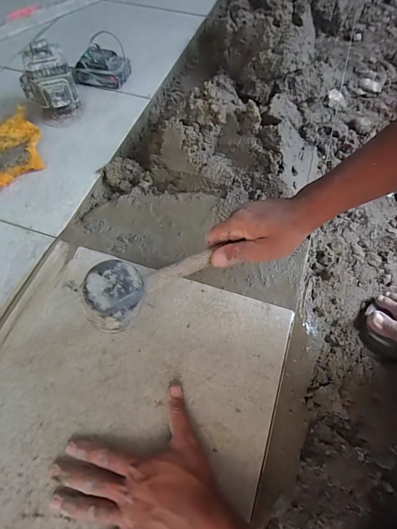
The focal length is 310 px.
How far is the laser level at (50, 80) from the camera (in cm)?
61.6
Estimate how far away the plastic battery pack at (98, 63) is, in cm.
71.5
